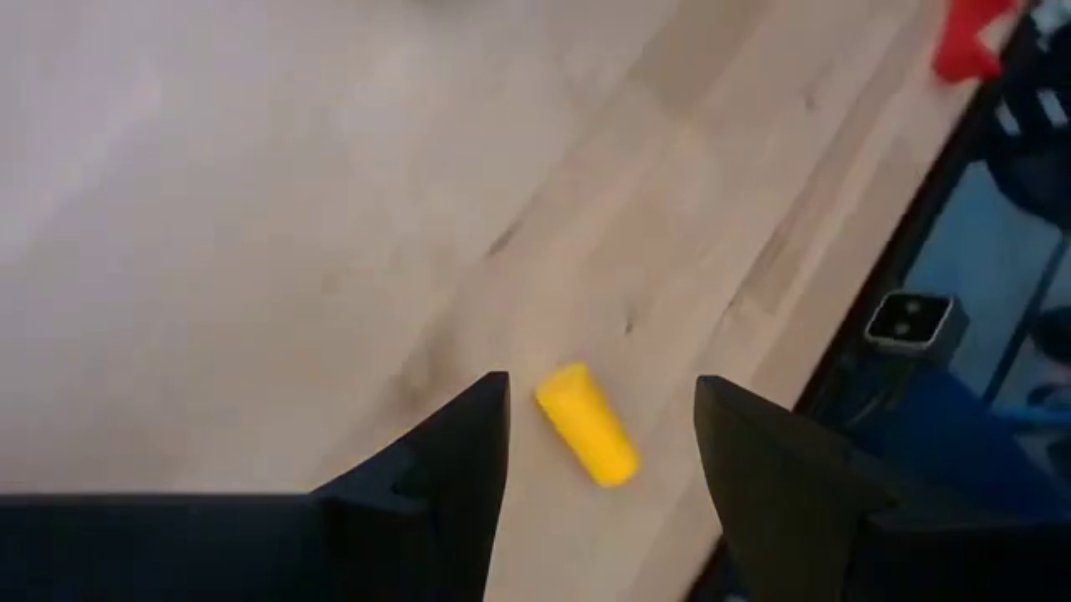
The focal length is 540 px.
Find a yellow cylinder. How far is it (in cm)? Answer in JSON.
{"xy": [586, 423], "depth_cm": 27.6}
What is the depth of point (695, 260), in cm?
33.0
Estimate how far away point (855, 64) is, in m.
0.381
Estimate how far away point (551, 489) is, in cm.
29.7
